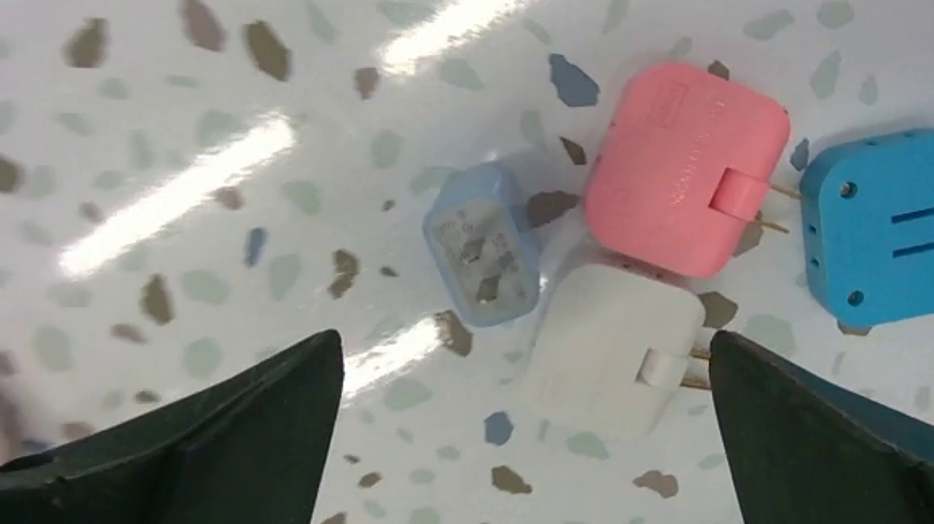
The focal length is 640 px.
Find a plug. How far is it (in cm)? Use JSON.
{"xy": [696, 141], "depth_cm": 20.6}
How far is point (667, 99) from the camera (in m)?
0.20
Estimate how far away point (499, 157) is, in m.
0.22
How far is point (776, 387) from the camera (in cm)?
10.9
